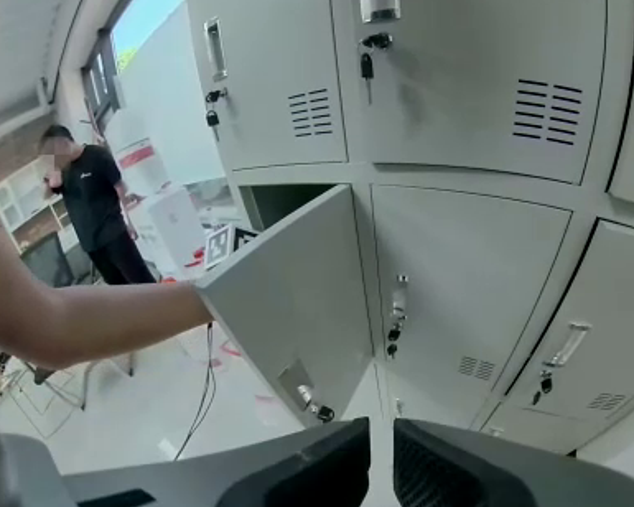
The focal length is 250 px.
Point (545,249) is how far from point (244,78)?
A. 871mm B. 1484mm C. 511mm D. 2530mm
C
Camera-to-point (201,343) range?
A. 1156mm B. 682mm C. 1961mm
A
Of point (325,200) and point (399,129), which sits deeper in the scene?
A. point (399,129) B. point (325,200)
B
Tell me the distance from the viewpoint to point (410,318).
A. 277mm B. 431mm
B
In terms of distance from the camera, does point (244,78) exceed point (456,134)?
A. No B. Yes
B
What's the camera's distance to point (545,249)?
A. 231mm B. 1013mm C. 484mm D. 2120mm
A
